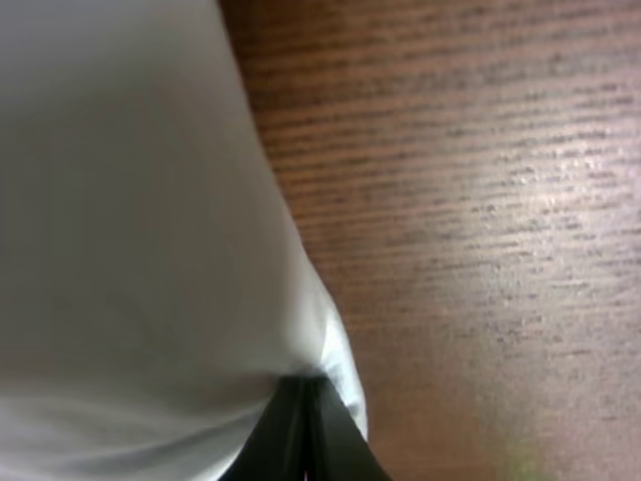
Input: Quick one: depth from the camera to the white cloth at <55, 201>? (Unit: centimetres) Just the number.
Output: 6.9
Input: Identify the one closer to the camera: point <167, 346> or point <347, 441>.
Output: point <347, 441>
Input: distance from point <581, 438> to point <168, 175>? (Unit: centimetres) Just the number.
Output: 12.0
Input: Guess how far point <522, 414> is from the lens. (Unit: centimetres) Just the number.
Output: 10.8
